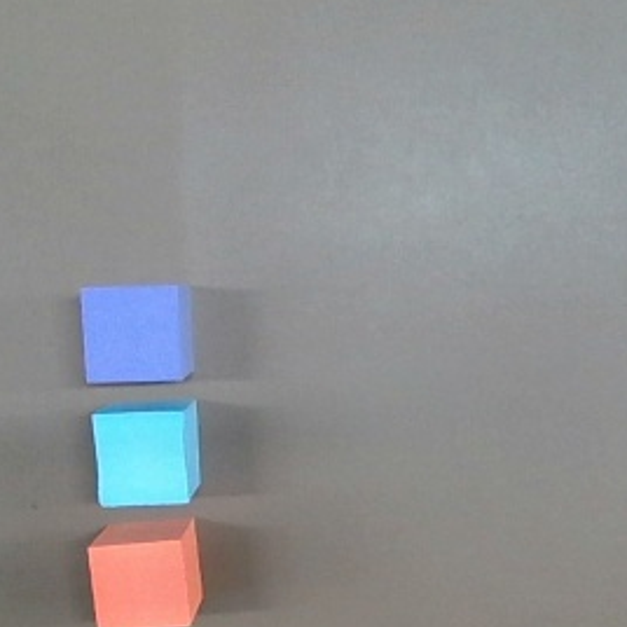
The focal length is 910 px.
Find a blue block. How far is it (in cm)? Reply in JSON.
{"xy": [146, 441], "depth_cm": 58.2}
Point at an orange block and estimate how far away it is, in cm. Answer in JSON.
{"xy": [146, 562], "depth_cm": 59.3}
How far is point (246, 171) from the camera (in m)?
0.603
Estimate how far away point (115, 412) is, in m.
0.580
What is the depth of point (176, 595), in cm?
59.7
